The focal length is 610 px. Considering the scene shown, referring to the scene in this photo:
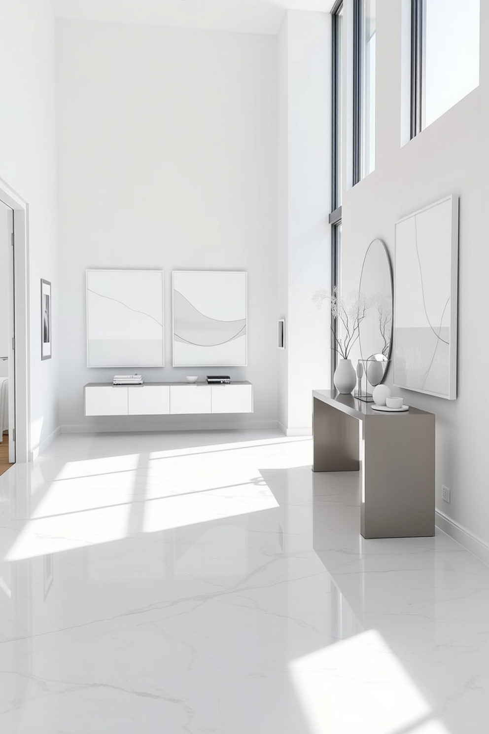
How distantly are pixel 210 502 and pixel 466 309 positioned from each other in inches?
88.1

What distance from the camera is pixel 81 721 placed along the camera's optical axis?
6.26 ft

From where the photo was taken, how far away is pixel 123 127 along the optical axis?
24.7 feet

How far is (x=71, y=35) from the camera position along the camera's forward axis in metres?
7.36

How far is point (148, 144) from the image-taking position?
7566 millimetres

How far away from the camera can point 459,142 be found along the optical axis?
360 centimetres

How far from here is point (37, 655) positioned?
7.55ft

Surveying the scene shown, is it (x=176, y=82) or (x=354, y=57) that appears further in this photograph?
(x=176, y=82)

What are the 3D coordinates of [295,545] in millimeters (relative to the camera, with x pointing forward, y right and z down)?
(3547, 295, 1044)

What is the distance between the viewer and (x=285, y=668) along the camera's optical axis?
221cm

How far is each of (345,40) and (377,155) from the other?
2.70 m

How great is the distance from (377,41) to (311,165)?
7.90 ft

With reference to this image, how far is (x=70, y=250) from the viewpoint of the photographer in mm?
7484

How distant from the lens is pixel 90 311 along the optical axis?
24.5ft

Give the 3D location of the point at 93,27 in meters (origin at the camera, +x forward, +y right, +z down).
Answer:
(7.40, -1.83, -4.13)

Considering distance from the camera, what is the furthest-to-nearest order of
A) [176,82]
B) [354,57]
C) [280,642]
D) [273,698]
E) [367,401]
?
[176,82] > [354,57] > [367,401] > [280,642] > [273,698]

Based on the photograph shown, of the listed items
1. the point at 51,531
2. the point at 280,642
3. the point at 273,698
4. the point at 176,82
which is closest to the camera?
the point at 273,698

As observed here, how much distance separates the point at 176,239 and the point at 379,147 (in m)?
3.31

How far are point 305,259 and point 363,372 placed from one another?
2.64 metres

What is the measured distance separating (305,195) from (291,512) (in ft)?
14.4

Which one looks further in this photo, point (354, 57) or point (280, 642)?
point (354, 57)

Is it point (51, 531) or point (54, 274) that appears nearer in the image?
point (51, 531)

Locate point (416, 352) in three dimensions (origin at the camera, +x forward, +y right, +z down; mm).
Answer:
(4160, 1180, -96)
